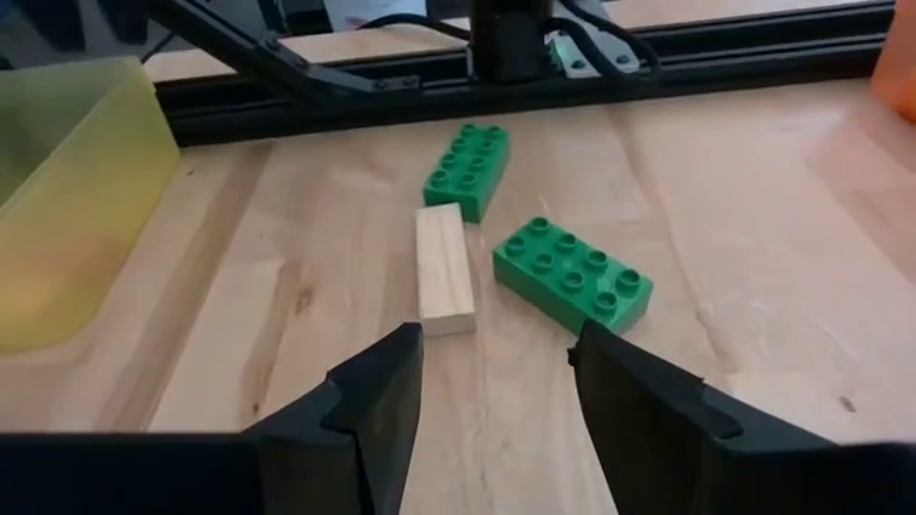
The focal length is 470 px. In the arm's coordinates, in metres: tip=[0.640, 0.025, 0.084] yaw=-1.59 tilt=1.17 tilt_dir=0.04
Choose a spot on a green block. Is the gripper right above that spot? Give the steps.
Green block: pixel (564, 276)
Going straight down, the gripper lands at: (522, 472)
Error right in the image ≈ 0.026 m
Error up in the image ≈ 0.068 m
Image right, in the arm's axes = (cos(yaw), sin(yaw)) = (cos(-1.59), sin(-1.59)) = (-0.019, -1.000)
Image up, in the arm's axes = (-sin(yaw), cos(yaw)) = (1.000, -0.019)
Move = error right × image right + error up × image up = 0.026 × (-0.019, -1.000) + 0.068 × (1.000, -0.019) = (0.068, -0.027) m
Goal = tip + move = (0.640, 0.025) + (0.068, -0.027) = (0.708, -0.002) m
Distance to move = √(0.068² + (-0.027)²) = 0.073 m
Lined up (within 0.02 m)? 0.073 ≥ 0.02, so no
